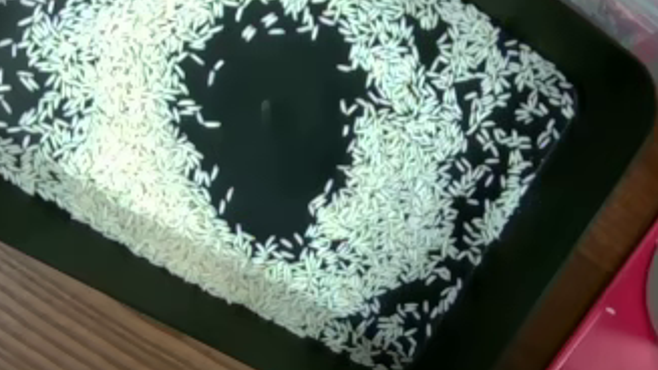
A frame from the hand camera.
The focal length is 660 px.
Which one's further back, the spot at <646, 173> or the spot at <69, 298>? I think the spot at <646, 173>.
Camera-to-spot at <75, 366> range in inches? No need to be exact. Estimated at 11 inches.
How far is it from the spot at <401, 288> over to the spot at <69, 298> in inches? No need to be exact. That's roughly 6 inches.
